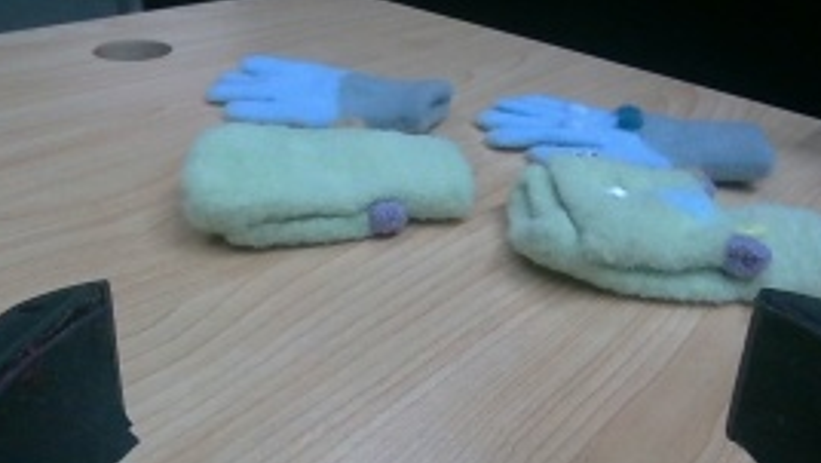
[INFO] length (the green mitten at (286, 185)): 4.3 inches
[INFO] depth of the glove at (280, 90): 14.1 inches
